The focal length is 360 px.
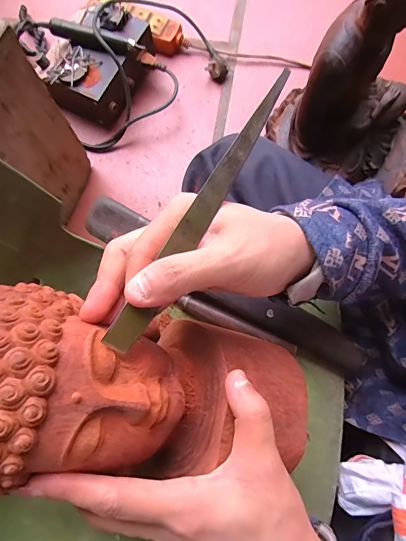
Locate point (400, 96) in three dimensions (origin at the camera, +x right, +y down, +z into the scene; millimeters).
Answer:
(268, -236, 493)

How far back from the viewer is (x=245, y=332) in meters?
0.322

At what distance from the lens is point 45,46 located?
68.2 cm

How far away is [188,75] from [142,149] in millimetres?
170

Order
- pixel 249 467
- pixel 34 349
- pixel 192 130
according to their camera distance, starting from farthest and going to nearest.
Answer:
1. pixel 192 130
2. pixel 249 467
3. pixel 34 349

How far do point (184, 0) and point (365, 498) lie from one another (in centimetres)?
85.8

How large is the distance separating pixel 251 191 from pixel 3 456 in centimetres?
32.6

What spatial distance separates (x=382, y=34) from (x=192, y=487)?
1.394 ft

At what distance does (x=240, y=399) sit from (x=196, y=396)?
0.040 m

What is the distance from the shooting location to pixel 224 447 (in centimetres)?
20.5

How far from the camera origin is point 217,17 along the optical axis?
0.702 metres

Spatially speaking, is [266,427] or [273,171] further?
[273,171]

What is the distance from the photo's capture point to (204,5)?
2.331 feet

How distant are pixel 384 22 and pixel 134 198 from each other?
43.8 cm

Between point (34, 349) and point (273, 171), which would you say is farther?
point (273, 171)

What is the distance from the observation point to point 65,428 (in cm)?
16.7

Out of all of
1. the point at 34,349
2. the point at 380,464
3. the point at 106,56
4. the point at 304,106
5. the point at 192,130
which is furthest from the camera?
the point at 192,130

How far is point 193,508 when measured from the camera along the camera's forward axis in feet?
0.606

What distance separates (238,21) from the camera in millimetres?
707

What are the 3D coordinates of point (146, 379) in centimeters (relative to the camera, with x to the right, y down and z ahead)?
(-3.1, 6.0, 19.9)

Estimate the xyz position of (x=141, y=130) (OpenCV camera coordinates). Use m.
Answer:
(-0.114, -0.257, 0.668)

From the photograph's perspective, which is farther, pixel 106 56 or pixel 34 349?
pixel 106 56

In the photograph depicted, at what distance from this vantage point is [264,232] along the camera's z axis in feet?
0.651
